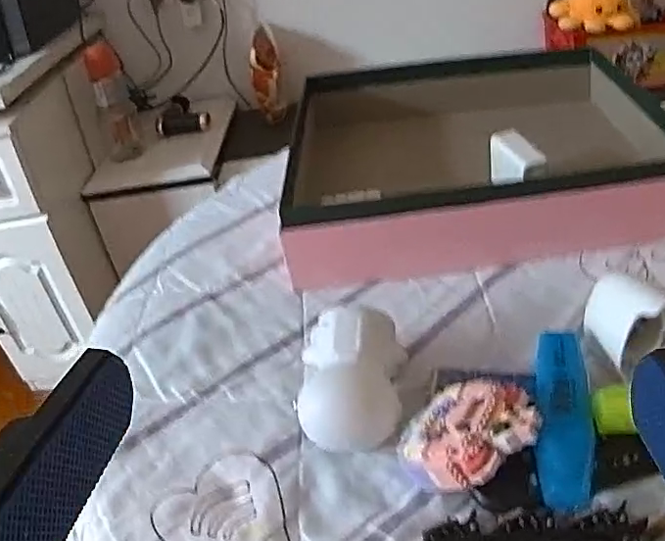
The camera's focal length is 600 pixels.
Estimate depth: point (329, 490). [mm]
about 260 mm
Estimate the distance that separates the black hair clip seen at (531, 540) and the blue bar seen at (560, 420). [mm]
about 52 mm
What's the z-distance of the small white block seen at (515, 155) from the camera? [mm]
about 389 mm
